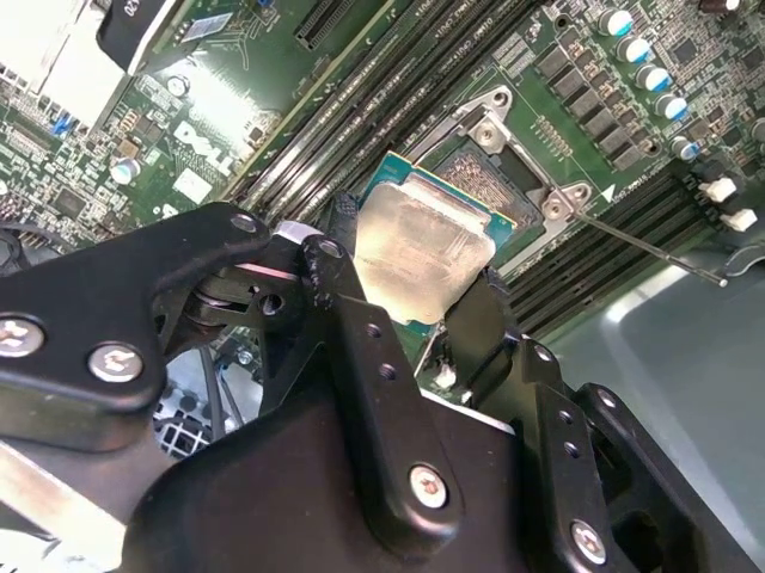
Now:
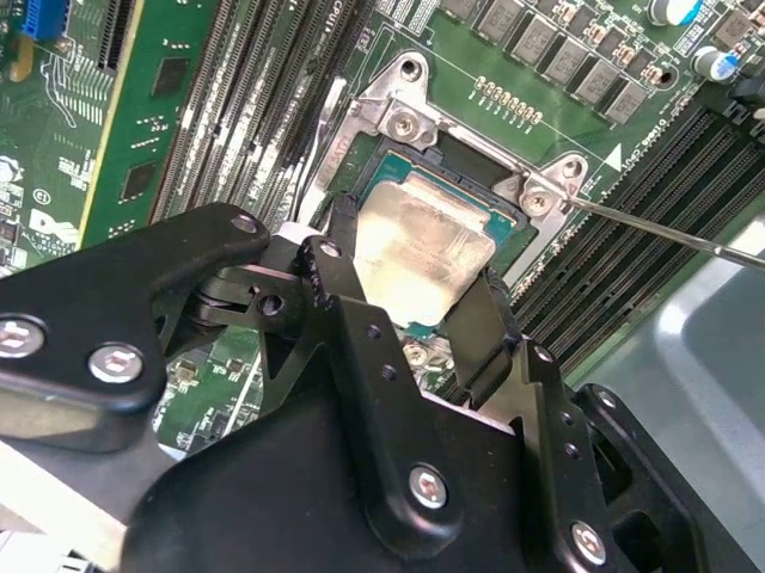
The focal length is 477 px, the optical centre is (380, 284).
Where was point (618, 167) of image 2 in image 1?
[609, 199]
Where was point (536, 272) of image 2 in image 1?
[534, 260]
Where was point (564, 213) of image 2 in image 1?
[567, 221]
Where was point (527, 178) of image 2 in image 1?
[552, 191]
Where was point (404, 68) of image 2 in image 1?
[496, 97]
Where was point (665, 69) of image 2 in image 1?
[654, 143]
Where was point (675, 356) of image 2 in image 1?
[613, 340]
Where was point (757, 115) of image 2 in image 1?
[700, 187]
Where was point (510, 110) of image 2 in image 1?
[554, 143]
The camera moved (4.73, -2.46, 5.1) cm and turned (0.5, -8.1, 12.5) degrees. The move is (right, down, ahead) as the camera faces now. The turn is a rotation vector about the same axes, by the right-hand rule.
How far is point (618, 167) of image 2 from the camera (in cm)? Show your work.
Same point in image 1: (609, 199)
Lens distortion: small
Corrected for the turn = (609, 199) rotated by (-0.5, 8.1, -12.5) degrees = (671, 138)
Parallax in x = 671 - 618 = 53 px
Pixels from centre = 671 - 380 = 291 px
Depth = (focal length × move right - pixels from centre × move ahead) / parallax = (477 × 4.73 - 291 × 5.1) / 53 = (2256.21 - 1484.1) / 53 = 772.11 / 53 = 14.6 cm
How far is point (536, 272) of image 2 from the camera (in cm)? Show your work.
Same point in image 1: (534, 260)
Lens distortion: small
Corrected for the turn = (534, 260) rotated by (-0.5, 8.1, -12.5) degrees = (603, 221)
Parallax in x = 603 - 536 = 67 px
Pixels from centre = 603 - 380 = 223 px
Depth = (focal length × move right - pixels from centre × move ahead) / parallax = (477 × 4.73 - 223 × 5.1) / 67 = (2256.21 - 1137.3) / 67 = 1118.91 / 67 = 16.7 cm
